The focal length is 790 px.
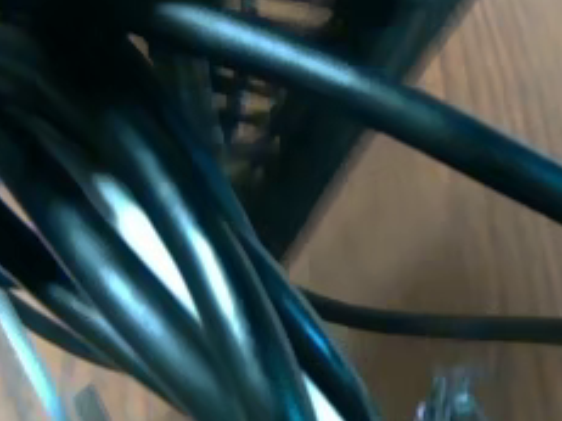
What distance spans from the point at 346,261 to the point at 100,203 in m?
0.259

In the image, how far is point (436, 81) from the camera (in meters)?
0.394

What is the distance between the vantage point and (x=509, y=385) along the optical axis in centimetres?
33.2

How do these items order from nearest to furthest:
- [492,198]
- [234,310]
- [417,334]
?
[234,310]
[417,334]
[492,198]

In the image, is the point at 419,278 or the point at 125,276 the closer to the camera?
the point at 125,276

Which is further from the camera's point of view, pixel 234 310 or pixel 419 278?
pixel 419 278

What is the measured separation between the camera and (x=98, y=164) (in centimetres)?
8.1

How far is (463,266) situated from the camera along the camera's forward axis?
351 mm

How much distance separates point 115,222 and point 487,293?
29.1cm

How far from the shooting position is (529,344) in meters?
0.344

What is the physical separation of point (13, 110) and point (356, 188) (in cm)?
27.4

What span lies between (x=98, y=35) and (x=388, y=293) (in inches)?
10.43

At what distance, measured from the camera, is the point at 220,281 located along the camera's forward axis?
0.074 meters

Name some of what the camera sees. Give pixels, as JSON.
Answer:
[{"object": "cables", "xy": [178, 276]}]

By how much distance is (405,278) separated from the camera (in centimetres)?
34.0

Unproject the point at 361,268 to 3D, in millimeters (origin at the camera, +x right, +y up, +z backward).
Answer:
(34, -24, -335)

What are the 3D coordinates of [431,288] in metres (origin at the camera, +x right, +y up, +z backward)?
(0.066, -0.033, -0.341)

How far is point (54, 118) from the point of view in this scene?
0.269 feet
